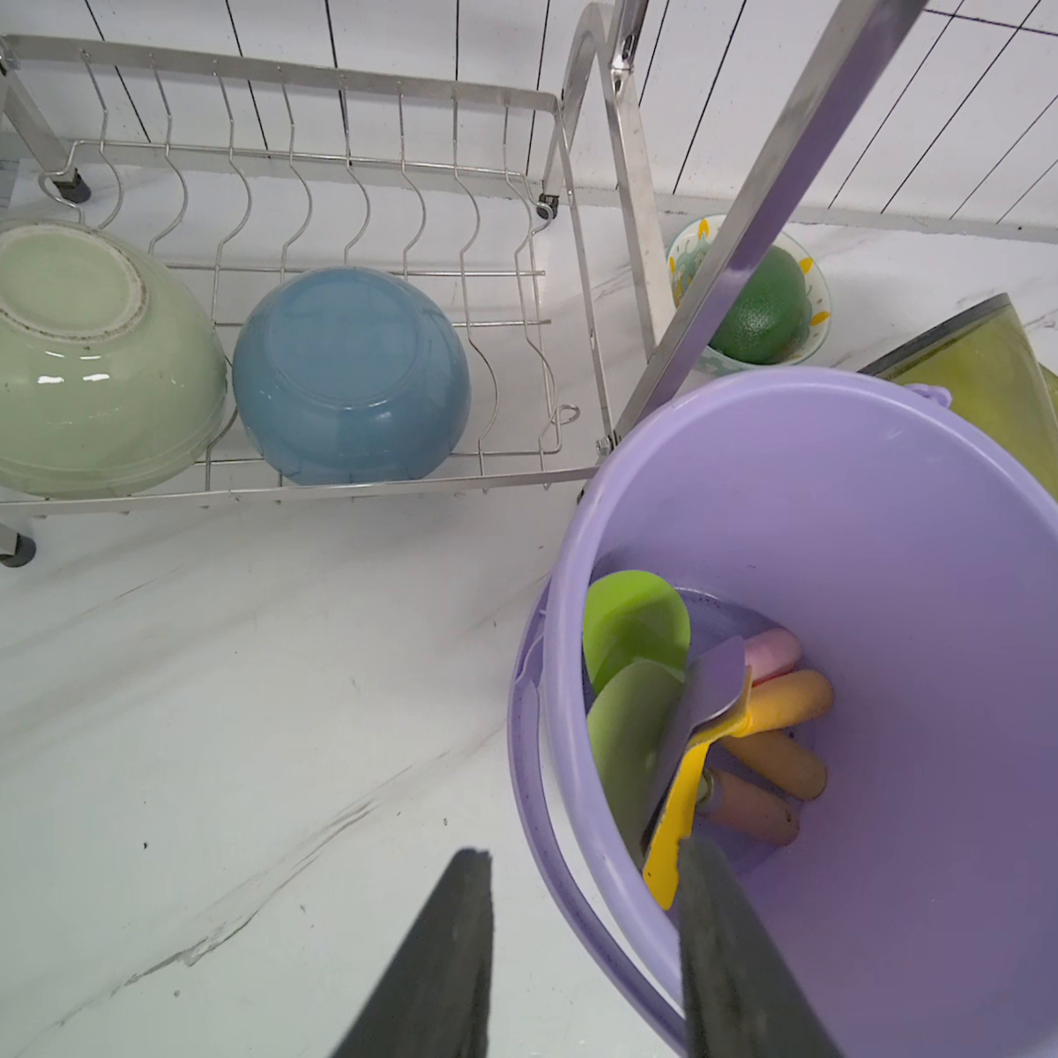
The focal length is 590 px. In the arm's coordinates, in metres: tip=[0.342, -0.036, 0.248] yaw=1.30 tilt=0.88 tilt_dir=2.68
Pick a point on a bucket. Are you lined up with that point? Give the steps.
Bucket: pixel (960, 901)
Spot straight below the gripper: (466, 813)
Error right in the image ≈ 0.180 m
Error up in the image ≈ -0.027 m
Image right, in the arm's axes = (cos(yaw), sin(yaw)) = (cos(1.30), sin(1.30)) = (0.267, 0.964)
Image up, in the arm's axes = (-sin(yaw), cos(yaw)) = (-0.964, 0.267)
Move = error right × image right + error up × image up = 0.180 × (0.267, 0.964) + (-0.027) × (-0.964, 0.267) = (0.074, 0.166) m
New position = tip + move = (0.342, -0.036) + (0.074, 0.166) = (0.416, 0.130) m
Distance to move = √(0.074² + 0.166²) = 0.182 m
Lined up (within 0.02 m)? 0.182 ≥ 0.02, so no
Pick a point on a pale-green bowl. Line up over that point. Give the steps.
Pale-green bowl: pixel (61, 372)
Spot straight below the gripper: (466, 813)
Error right in the image ≈ -0.165 m
Error up in the image ≈ 0.145 m
Image right, in the arm's axes = (cos(yaw), sin(yaw)) = (cos(1.30), sin(1.30)) = (0.267, 0.964)
Image up, in the arm's axes = (-sin(yaw), cos(yaw)) = (-0.964, 0.267)
Move = error right × image right + error up × image up = -0.165 × (0.267, 0.964) + 0.145 × (-0.964, 0.267) = (-0.184, -0.120) m
New position = tip + move = (0.342, -0.036) + (-0.184, -0.120) = (0.158, -0.156) m
Distance to move = √((-0.184)² + (-0.120)²) = 0.220 m
Lined up already (within 0.02 m)? 0.220 ≥ 0.02, so no
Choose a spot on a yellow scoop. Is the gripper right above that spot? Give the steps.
Yellow scoop: pixel (795, 696)
Spot straight below the gripper: (466, 813)
Error right in the image ≈ 0.162 m
Error up in the image ≈ 0.052 m
Image right, in the arm's axes = (cos(yaw), sin(yaw)) = (cos(1.30), sin(1.30)) = (0.267, 0.964)
Image up, in the arm's axes = (-sin(yaw), cos(yaw)) = (-0.964, 0.267)
Move = error right × image right + error up × image up = 0.162 × (0.267, 0.964) + 0.052 × (-0.964, 0.267) = (-0.007, 0.170) m
New position = tip + move = (0.342, -0.036) + (-0.007, 0.170) = (0.335, 0.134) m
Distance to move = √((-0.007)² + 0.170²) = 0.170 m
Lined up (within 0.02 m)? 0.170 ≥ 0.02, so no
